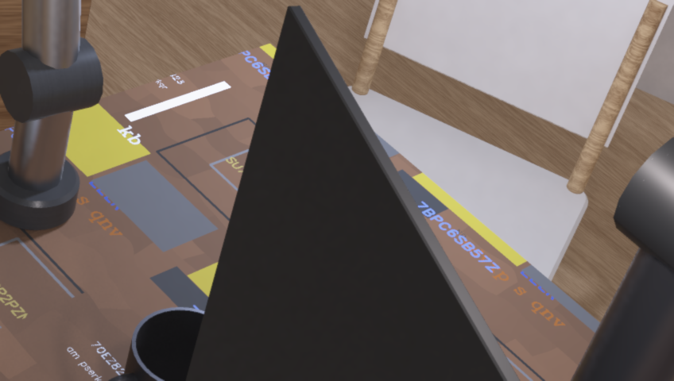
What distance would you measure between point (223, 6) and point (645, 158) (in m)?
0.99

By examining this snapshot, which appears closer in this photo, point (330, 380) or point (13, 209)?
point (330, 380)

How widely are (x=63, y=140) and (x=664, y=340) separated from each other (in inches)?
25.96

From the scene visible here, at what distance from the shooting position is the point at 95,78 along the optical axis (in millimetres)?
1316

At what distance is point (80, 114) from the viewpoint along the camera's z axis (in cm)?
152.8

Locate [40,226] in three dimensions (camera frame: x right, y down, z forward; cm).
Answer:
(-26.5, 3.2, 138.0)

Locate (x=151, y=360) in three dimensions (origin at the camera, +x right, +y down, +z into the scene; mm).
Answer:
(-150, 138, 1245)

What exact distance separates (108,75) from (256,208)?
7.381 ft

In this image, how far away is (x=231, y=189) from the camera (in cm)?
149.8

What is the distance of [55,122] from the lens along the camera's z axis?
4.355 ft

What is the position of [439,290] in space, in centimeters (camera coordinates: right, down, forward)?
(4.9, 4.8, 73.7)

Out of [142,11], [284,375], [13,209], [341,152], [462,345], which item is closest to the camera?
[462,345]

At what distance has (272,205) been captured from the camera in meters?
0.92

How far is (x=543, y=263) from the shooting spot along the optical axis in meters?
2.28

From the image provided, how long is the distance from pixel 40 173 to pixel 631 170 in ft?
7.13

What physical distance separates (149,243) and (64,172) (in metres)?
0.10

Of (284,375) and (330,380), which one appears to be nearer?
(330,380)

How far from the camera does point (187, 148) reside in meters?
1.53

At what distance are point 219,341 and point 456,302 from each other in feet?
1.05

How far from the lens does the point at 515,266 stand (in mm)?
1515

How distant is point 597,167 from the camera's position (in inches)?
130.59

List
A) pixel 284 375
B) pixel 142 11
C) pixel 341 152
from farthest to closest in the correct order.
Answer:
pixel 142 11, pixel 284 375, pixel 341 152

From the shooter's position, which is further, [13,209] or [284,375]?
[13,209]
